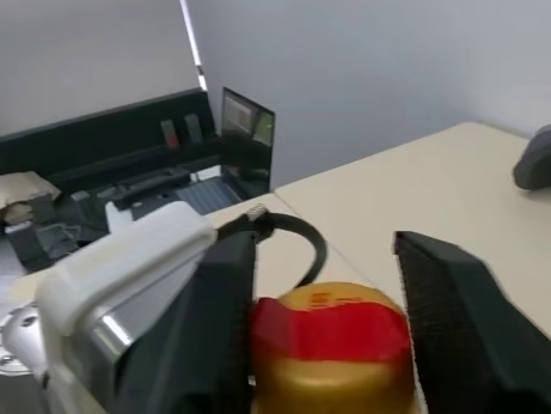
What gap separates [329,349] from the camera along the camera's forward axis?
3.07 inches

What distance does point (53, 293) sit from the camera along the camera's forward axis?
0.427ft

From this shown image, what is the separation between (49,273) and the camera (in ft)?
0.454

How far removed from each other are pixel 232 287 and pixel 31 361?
0.160 m

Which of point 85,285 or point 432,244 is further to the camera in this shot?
point 85,285

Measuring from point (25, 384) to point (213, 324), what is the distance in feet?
0.552

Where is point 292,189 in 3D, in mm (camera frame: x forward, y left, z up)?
(741, -29, 27)

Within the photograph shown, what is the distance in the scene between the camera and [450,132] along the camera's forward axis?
0.809 metres

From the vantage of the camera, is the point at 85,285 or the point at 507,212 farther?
the point at 507,212

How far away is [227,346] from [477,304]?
0.036 meters

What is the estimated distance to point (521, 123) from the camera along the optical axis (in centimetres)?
74.9

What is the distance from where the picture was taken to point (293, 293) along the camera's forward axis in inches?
3.63

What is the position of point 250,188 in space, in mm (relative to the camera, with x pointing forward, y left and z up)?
(913, 46, 35)

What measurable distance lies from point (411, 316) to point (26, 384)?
0.565 feet

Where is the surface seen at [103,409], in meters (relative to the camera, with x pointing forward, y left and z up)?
(0.135, 0.049, -0.058)

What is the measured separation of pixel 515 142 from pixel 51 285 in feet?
2.430

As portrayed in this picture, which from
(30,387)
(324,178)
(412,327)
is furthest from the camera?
(324,178)

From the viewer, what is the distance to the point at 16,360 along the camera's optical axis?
0.196m

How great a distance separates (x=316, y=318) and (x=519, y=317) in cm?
3.3

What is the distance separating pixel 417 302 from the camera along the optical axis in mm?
87

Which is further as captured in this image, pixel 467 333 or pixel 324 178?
pixel 324 178

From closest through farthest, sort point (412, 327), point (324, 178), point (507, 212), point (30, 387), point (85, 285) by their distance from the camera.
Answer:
1. point (412, 327)
2. point (85, 285)
3. point (30, 387)
4. point (507, 212)
5. point (324, 178)

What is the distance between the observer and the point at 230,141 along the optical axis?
0.947 metres
